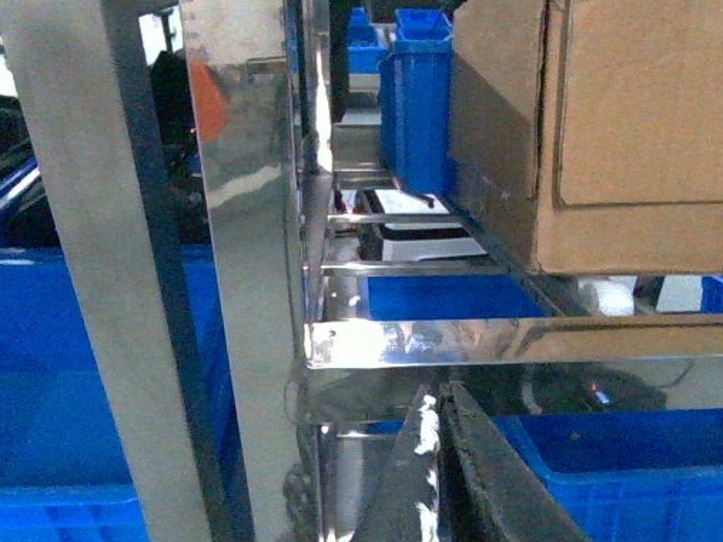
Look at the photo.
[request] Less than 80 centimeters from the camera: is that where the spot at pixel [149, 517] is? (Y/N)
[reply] Y.
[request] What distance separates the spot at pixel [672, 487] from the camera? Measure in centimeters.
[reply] 53.9 centimeters.
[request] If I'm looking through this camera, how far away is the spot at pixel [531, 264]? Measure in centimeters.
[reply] 36.7 centimeters.
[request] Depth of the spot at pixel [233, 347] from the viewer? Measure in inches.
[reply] 10.9 inches.
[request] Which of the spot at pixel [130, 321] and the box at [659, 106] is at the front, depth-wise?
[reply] The spot at pixel [130, 321].
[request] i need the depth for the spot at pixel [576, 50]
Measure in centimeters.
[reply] 31.1 centimeters.
